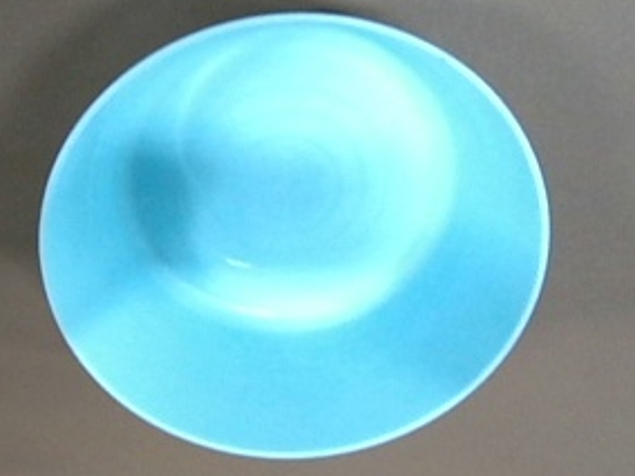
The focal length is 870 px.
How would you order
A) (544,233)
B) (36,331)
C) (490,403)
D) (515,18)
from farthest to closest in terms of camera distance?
(490,403)
(36,331)
(515,18)
(544,233)

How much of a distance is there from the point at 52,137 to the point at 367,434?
117 mm

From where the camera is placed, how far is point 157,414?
0.228 meters

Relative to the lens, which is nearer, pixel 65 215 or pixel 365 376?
pixel 65 215

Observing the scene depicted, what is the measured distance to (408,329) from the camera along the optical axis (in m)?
0.241

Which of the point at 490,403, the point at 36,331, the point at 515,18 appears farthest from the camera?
the point at 490,403

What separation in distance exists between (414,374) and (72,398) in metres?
0.113

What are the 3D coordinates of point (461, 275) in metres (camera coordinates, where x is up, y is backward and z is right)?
(-0.010, -0.231, 0.037)

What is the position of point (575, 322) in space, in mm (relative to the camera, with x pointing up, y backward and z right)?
(-26, -274, 79)

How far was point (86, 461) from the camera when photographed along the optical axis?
11.30 inches

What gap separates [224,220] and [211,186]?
0.011 m

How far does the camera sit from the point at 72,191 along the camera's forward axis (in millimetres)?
213

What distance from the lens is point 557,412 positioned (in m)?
0.290

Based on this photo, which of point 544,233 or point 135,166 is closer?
point 544,233

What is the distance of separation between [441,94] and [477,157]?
0.72 inches

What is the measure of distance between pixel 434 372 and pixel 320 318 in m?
0.041

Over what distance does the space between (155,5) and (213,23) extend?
1.6 cm

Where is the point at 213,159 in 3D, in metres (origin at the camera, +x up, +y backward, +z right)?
(0.022, -0.236, -0.029)

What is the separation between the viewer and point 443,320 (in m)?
0.234

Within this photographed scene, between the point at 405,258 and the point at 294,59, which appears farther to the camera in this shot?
the point at 405,258

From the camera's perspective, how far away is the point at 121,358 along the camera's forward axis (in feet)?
0.766

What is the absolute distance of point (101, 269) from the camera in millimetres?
231

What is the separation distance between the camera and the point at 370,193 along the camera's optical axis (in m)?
0.241
